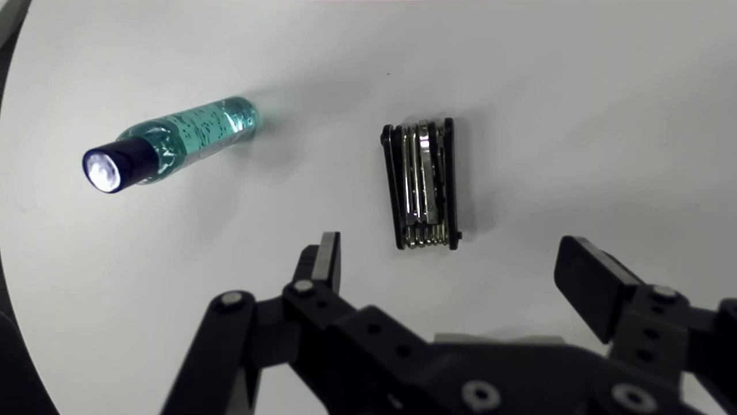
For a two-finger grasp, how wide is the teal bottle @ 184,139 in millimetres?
About 30 millimetres.
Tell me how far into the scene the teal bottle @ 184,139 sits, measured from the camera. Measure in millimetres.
About 222 millimetres.
